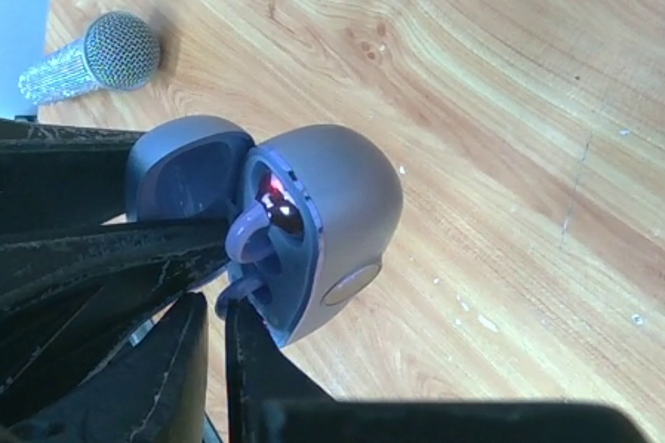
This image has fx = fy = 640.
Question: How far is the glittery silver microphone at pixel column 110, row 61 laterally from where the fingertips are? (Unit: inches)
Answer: 3.1 inches left

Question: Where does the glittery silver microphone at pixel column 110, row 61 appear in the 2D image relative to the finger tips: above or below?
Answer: above

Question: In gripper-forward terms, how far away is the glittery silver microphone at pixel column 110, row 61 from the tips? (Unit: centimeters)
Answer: about 25.8 centimeters

